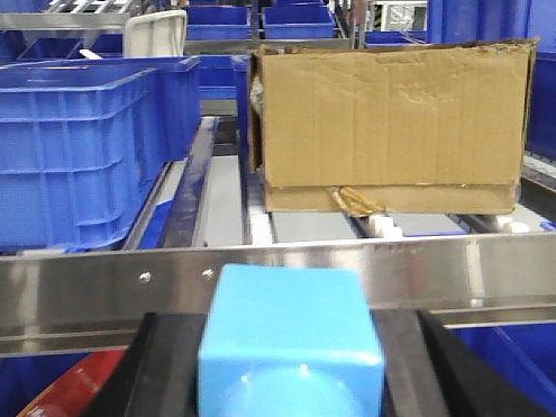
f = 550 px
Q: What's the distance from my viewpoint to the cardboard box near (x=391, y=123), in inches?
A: 25.1
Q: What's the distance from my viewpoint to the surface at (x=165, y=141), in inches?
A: 38.2
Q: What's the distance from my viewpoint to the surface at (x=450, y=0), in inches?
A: 44.7
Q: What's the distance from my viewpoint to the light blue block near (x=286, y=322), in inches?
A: 3.7
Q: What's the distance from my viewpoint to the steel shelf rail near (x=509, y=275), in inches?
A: 22.0
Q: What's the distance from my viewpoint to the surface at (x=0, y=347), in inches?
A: 20.9
